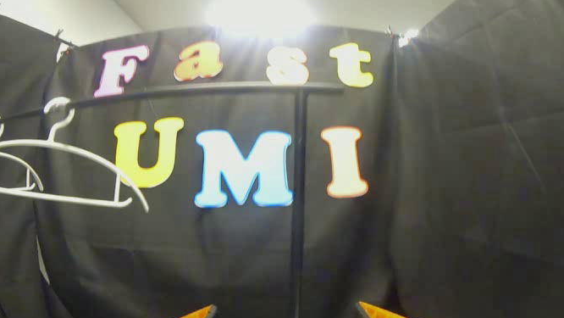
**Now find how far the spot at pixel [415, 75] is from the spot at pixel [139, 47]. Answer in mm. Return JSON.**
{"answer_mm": 1275}

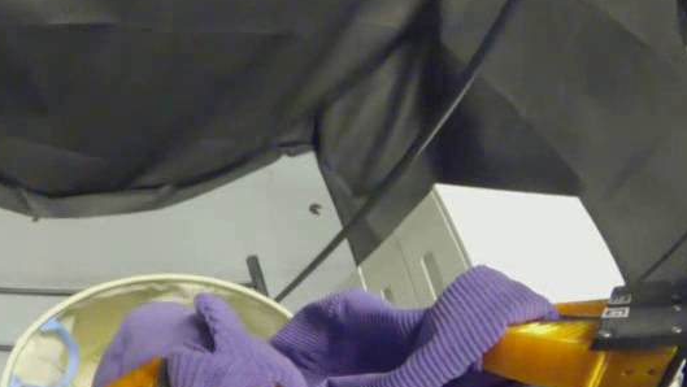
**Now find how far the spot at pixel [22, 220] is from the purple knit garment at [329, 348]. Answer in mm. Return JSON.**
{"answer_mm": 1026}

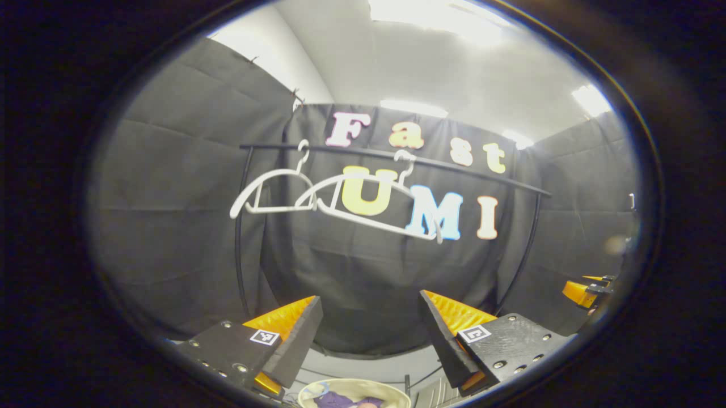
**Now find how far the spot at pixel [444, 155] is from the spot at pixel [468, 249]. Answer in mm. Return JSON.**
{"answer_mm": 672}

